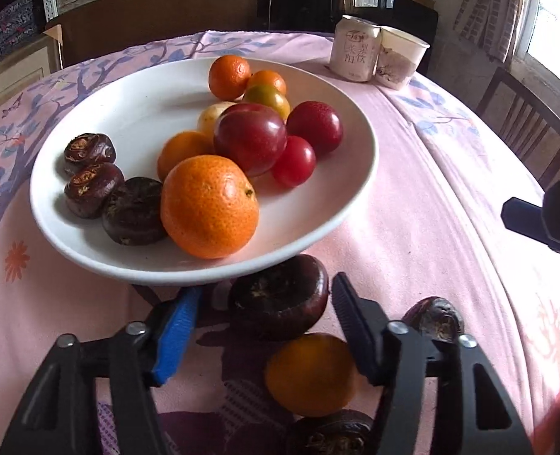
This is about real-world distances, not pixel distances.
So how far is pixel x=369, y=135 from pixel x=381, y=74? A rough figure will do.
23 centimetres

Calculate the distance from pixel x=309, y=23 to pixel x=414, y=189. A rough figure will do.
101 centimetres

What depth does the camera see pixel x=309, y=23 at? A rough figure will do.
80 centimetres

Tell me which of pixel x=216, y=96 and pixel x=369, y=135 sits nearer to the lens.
pixel x=369, y=135

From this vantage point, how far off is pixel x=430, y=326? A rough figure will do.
10 centimetres

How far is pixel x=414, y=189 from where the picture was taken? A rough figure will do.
19 centimetres

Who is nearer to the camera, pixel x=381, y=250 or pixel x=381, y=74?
pixel x=381, y=250

